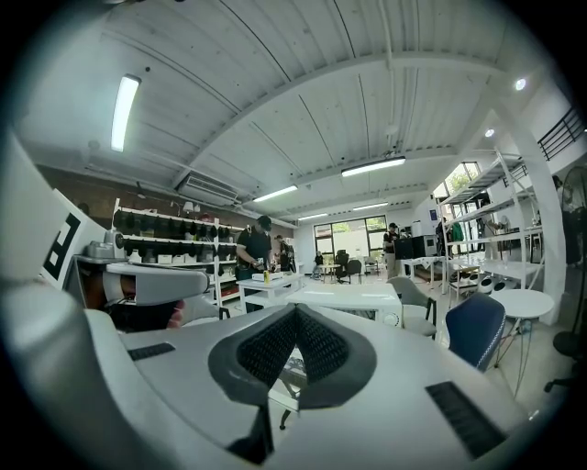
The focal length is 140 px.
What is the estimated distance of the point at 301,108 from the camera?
1.471m

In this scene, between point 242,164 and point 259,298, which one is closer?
point 259,298

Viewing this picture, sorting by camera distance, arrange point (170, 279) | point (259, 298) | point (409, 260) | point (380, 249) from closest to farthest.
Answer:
1. point (170, 279)
2. point (259, 298)
3. point (409, 260)
4. point (380, 249)

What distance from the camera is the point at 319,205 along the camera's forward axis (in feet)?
15.950

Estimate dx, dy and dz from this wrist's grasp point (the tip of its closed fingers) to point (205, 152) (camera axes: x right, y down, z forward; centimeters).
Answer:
(-144.7, -138.0, 170.3)

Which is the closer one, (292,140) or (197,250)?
(292,140)

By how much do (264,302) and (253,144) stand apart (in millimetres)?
2432

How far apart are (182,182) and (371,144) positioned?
4.039 m

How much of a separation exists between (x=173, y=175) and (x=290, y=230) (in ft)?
14.155

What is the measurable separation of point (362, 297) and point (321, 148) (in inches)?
100.91

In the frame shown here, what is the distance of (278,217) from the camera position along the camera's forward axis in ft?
17.574

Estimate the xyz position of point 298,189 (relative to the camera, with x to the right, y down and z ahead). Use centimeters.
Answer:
(7.6, -130.6, 386.1)

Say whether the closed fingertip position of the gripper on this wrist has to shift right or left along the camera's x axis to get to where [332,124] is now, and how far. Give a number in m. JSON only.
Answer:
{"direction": "right", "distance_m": 0.558}

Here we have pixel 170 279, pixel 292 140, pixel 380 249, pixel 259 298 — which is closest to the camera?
pixel 170 279

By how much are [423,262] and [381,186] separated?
8.382 feet

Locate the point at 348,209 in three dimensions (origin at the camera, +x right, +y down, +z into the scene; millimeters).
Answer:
(1926, -930, 4878)

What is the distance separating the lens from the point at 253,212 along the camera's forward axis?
4420mm

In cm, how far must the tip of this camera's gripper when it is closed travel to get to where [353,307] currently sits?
40.1

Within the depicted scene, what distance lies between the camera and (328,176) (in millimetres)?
2843

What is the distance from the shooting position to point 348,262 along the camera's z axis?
4.071m

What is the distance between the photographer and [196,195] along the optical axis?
9.502 feet

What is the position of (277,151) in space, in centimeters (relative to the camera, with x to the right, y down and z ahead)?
(-33.9, -152.5, 230.5)

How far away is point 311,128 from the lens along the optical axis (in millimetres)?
1828

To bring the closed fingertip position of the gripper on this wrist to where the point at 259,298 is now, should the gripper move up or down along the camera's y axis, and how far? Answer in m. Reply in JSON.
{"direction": "down", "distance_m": 0.749}

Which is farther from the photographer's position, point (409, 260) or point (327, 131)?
point (409, 260)

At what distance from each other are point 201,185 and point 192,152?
809mm

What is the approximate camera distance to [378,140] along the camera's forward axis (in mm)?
1968
